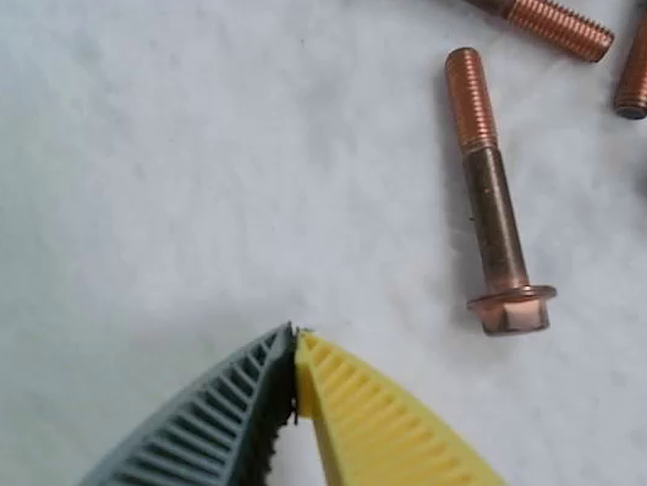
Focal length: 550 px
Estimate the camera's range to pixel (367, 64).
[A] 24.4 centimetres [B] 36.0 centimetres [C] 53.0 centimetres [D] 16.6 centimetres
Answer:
[D]
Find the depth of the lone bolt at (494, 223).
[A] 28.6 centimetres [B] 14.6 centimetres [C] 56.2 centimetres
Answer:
[B]
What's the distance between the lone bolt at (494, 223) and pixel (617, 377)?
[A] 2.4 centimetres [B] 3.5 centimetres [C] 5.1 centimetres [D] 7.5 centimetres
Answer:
[C]
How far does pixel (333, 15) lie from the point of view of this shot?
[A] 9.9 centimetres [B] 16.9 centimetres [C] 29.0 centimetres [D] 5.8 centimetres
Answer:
[B]
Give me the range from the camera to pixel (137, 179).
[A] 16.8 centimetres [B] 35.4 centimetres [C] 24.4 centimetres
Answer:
[A]
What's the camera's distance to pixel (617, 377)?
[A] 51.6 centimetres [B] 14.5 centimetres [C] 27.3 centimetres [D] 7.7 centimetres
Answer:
[B]
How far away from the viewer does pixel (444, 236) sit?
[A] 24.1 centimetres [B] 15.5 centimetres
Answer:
[B]
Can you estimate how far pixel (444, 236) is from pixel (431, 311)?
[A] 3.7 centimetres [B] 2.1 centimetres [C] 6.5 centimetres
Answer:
[B]
